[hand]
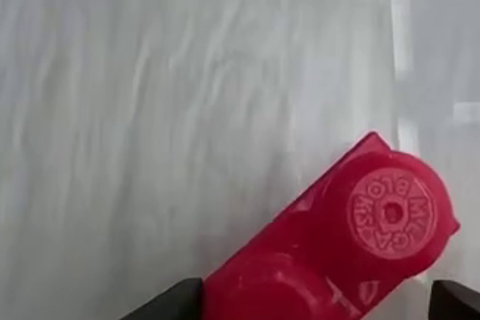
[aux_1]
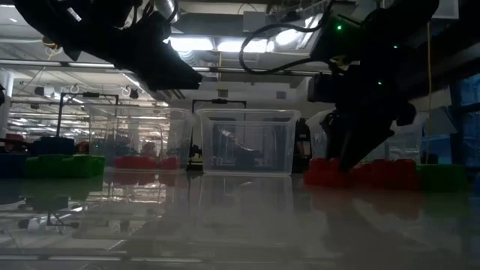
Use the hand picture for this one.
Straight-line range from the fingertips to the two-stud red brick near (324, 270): 0.013 metres.
